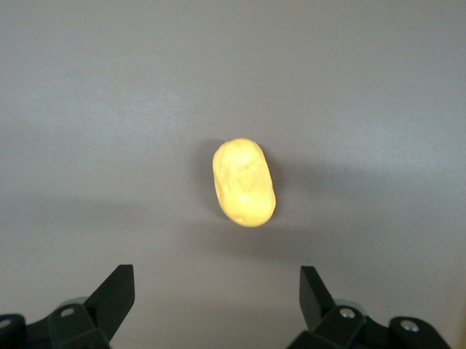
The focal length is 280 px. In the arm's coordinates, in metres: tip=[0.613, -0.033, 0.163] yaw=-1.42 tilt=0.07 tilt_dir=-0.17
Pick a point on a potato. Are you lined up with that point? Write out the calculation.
Potato: at (242, 174)
Where the gripper would land: (223, 229)
Error right in the image ≈ 0.020 m
Error up in the image ≈ 0.062 m
Image right, in the arm's axes = (cos(yaw), sin(yaw)) = (cos(-1.42), sin(-1.42)) = (0.150, -0.989)
Image up, in the arm's axes = (-sin(yaw), cos(yaw)) = (0.989, 0.150)
Move = error right × image right + error up × image up = 0.020 × (0.150, -0.989) + 0.062 × (0.989, 0.150) = (0.064, -0.010) m
New position = tip + move = (0.613, -0.033) + (0.064, -0.010) = (0.677, -0.043) m
Length of the move = √(0.064² + (-0.010)²) = 0.065 m
Lined up (within 0.02 m)? 0.065 ≥ 0.02, so no
